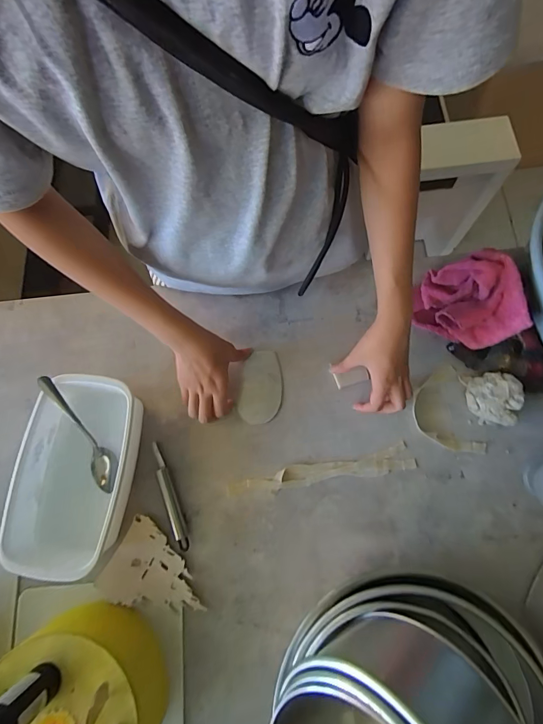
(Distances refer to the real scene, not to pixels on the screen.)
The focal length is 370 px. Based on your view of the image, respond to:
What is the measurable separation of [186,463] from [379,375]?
0.282 m

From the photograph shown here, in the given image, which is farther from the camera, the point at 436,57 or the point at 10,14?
the point at 436,57

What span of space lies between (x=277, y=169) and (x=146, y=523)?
1.485ft

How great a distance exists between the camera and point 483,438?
1.574 ft

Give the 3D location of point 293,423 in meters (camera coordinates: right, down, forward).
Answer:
(0.032, 0.082, 0.513)

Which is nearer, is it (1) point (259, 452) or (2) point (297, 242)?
(2) point (297, 242)

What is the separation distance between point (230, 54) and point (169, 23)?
0.033 metres

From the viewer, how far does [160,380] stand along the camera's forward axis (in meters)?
0.540

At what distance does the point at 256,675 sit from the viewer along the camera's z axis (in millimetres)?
460

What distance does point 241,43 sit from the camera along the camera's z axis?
0.178 meters

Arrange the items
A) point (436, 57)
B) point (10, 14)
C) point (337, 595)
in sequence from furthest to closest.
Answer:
point (337, 595) > point (436, 57) > point (10, 14)

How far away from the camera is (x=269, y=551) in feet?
1.598

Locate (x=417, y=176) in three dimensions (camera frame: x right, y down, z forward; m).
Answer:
(0.146, -0.186, 0.343)

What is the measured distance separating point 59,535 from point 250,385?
32.8 cm

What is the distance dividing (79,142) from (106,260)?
170 mm

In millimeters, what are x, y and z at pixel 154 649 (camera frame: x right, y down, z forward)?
(-139, 341, 476)

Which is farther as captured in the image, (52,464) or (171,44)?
(52,464)

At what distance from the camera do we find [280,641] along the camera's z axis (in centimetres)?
46.3

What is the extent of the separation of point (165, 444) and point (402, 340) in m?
0.343

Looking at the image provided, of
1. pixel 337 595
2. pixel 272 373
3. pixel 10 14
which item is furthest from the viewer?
pixel 272 373

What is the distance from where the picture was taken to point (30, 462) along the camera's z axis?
49.1 cm

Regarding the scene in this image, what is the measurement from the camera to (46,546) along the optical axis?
51.9cm

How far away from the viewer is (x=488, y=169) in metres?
0.753
